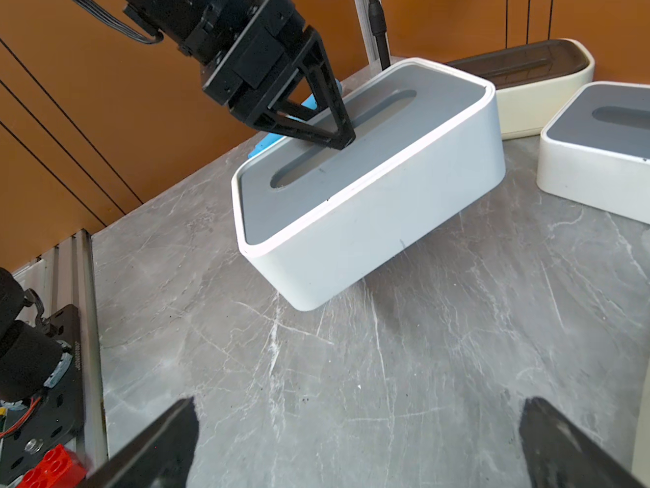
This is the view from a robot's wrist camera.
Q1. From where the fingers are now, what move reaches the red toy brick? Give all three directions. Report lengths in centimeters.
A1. 25.6cm left / 20.9cm down / 9.2cm forward.

